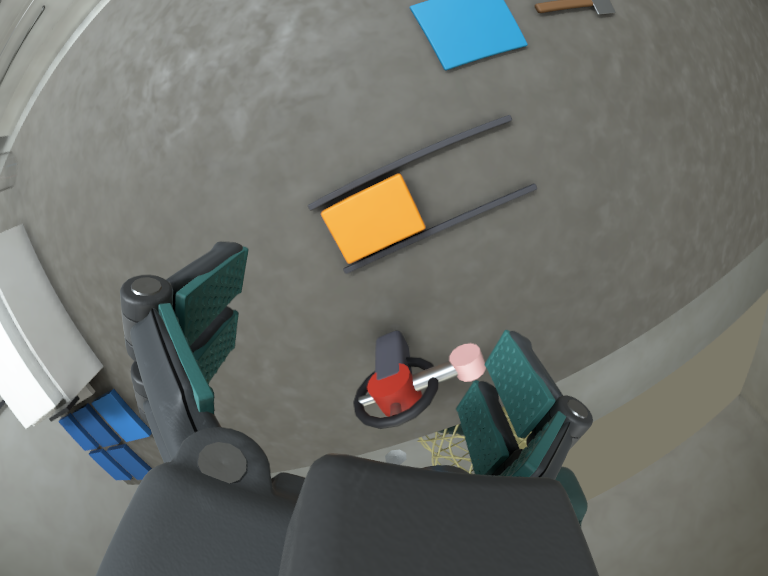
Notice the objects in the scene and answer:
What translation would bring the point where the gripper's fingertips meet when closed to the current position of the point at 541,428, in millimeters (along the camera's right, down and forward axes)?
(63, 26, -41)

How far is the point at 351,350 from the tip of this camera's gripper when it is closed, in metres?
0.460

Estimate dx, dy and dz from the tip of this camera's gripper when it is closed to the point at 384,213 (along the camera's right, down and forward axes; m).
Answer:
(0.009, -0.130, 0.314)

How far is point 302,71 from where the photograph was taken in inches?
15.16

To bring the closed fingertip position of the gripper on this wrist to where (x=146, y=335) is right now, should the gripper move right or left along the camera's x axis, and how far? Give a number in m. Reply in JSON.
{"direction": "left", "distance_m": 0.049}

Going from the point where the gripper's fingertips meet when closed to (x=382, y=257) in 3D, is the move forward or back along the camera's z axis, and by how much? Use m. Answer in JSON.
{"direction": "forward", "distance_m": 0.374}

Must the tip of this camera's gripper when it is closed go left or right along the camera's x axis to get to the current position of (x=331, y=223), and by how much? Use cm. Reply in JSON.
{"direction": "left", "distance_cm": 6.8}

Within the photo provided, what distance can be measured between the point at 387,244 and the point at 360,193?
0.280ft

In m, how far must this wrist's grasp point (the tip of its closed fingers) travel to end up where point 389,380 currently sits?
0.329

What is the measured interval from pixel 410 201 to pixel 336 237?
0.120 m

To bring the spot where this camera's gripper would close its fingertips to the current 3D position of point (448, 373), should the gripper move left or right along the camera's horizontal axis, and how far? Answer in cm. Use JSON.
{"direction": "right", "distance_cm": 9.9}

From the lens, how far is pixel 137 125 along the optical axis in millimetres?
396

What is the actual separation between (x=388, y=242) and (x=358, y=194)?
83mm

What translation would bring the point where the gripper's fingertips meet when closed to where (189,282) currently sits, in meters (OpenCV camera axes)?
(-0.049, -0.024, -0.053)

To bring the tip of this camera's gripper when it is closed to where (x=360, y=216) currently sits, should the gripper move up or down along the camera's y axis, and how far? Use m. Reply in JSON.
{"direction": "up", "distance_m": 0.126}

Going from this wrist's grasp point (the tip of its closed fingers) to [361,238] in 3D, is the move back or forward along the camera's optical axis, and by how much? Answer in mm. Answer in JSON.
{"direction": "forward", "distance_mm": 329}

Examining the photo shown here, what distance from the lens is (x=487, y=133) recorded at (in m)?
0.426

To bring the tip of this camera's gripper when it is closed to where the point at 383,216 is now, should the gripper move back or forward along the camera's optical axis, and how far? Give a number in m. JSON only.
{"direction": "forward", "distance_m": 0.316}

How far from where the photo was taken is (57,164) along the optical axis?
0.401 metres

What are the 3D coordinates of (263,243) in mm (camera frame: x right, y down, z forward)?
(-199, -73, 496)
